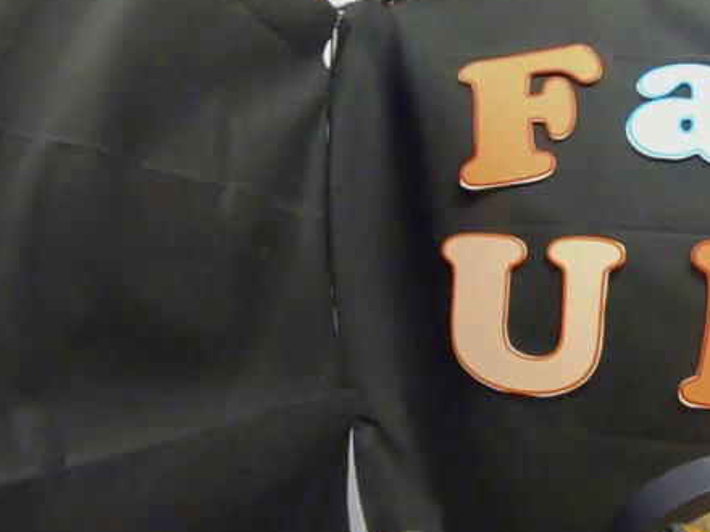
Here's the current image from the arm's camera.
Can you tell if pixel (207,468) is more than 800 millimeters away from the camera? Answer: No
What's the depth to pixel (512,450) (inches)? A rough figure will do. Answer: 33 inches
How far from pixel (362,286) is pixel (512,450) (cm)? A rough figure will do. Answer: 46 centimeters
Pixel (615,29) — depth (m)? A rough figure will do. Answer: 0.80 meters
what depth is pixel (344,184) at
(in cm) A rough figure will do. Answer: 108 centimeters
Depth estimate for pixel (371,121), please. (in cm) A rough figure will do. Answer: 107 centimeters
